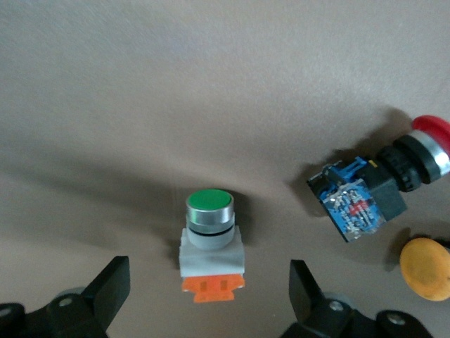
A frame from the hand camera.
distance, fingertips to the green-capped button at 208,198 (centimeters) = 4.8
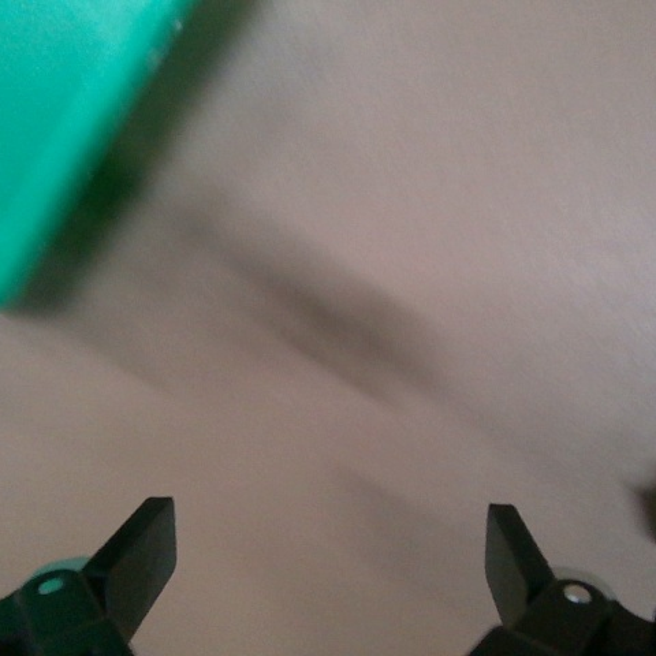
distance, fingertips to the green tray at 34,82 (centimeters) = 19.8
